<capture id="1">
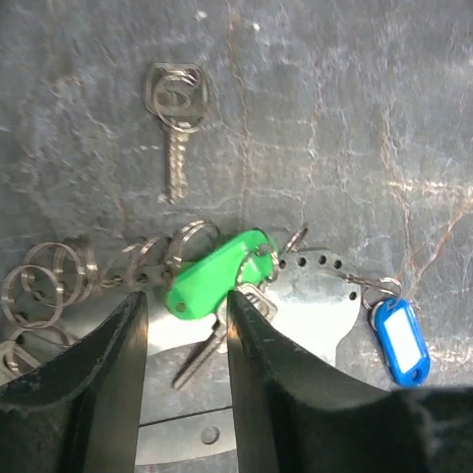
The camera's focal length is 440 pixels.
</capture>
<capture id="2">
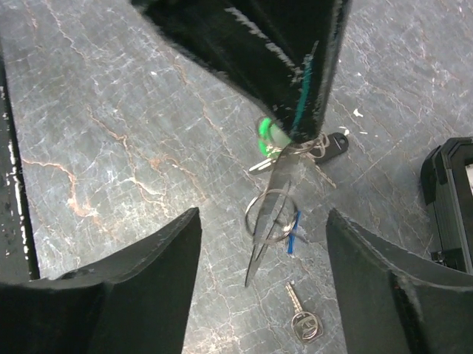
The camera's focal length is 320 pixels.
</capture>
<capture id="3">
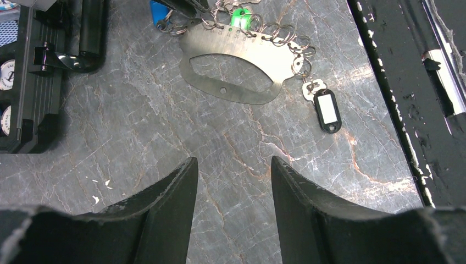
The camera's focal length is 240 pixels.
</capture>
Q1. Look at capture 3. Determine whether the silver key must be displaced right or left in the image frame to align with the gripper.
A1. left

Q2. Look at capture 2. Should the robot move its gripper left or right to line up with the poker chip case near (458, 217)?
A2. right

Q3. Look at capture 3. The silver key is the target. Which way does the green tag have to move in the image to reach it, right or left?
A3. right

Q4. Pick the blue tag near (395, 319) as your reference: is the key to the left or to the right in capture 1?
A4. left

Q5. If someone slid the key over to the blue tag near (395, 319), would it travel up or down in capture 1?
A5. down

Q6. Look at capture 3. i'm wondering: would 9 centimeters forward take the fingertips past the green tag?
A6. No

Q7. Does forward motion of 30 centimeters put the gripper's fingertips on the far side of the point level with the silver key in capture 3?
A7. Yes

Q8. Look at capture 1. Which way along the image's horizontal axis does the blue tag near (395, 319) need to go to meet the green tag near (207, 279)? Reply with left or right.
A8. left

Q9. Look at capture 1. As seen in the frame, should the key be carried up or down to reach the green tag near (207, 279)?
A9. down

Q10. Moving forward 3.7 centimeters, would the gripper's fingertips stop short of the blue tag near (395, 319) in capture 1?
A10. No

